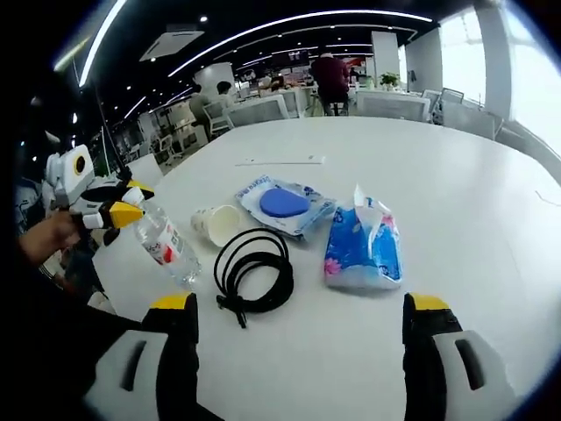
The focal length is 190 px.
What's the camera's distance to the thin flat strip at (279, 162)?
The camera is 56.2 centimetres from the thin flat strip at (279, 162).
delta depth the white table at (438, 158) vs pixel (448, 268)?
24.5 centimetres more distance.
Distance between the thin flat strip at (279, 162) and the blue disc at (285, 203) please
Around 23.7 centimetres, point to point.
What's the camera depth reading for the blue disc at (285, 203)?
Depth: 37.3 centimetres.
Estimate how far from the lens the person at (331, 78) is.
The camera is 211.6 centimetres from the person at (331, 78).
Range to the paper cup at (219, 224)?
31.3 centimetres.
